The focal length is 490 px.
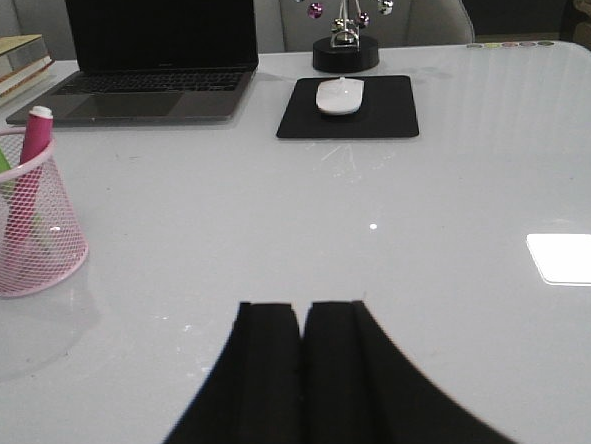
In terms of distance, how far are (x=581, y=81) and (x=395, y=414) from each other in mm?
720

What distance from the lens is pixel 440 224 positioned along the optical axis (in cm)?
41.3

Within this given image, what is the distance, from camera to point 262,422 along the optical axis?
0.257 feet

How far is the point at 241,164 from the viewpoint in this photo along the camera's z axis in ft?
1.72

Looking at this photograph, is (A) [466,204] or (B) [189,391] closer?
(B) [189,391]

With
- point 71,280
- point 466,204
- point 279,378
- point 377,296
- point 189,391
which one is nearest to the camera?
point 279,378

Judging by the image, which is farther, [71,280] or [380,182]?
[380,182]

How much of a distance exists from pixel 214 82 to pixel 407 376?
27.23 inches

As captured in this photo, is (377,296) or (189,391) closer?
(189,391)

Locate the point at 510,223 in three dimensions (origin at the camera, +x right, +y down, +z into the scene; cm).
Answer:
(17.7, 0.1, 40.9)

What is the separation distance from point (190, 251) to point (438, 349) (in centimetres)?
20.6

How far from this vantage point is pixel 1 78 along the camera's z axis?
71.6 cm

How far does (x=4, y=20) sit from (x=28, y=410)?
1.10 metres

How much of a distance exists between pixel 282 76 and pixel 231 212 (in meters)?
0.37

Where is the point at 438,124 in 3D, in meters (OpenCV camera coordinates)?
(0.167, -0.114, 0.574)

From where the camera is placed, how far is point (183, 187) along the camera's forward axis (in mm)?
491

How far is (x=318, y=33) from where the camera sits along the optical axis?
0.99 meters

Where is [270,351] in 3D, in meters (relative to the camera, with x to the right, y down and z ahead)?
(-0.005, 0.025, 0.096)

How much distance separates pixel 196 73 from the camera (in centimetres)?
76.1

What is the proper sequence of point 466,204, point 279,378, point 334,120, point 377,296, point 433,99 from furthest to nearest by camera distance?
point 433,99, point 334,120, point 466,204, point 377,296, point 279,378

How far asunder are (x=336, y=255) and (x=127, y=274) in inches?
6.45

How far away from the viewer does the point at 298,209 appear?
44.6 centimetres

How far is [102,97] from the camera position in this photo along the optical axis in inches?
27.32
